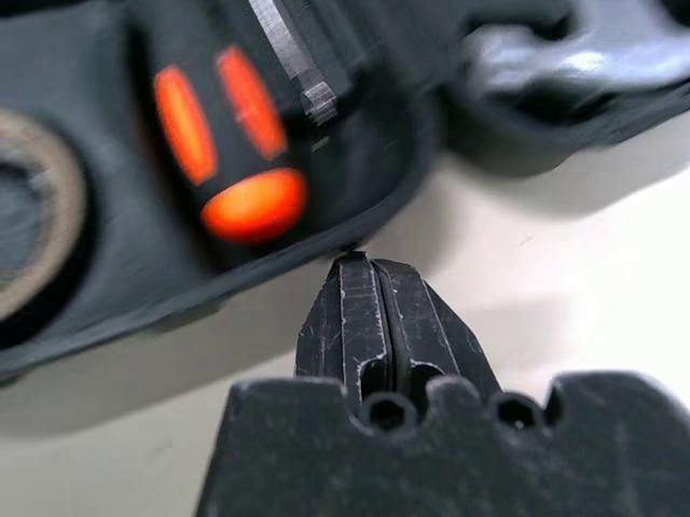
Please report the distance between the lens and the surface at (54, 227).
Approx. 0.093 meters.
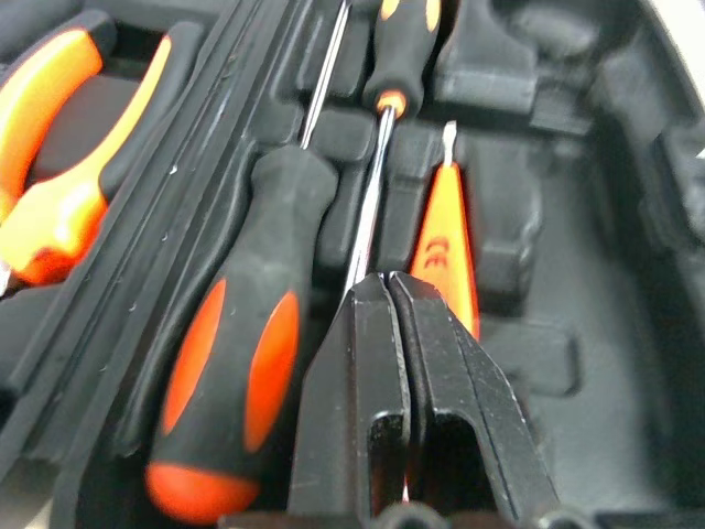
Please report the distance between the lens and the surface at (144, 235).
Approx. 0.096 meters.
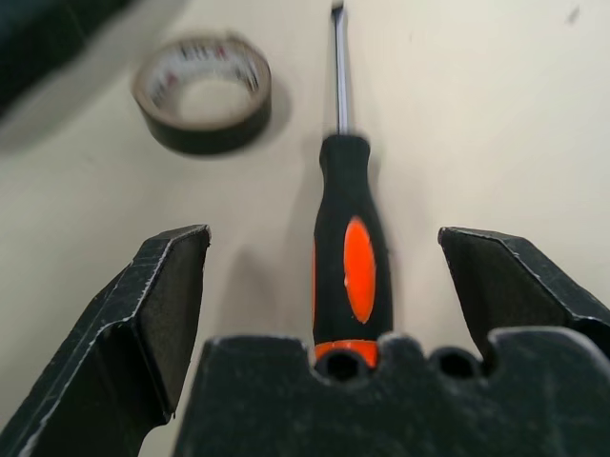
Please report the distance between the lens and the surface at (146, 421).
Approx. 0.063 meters.
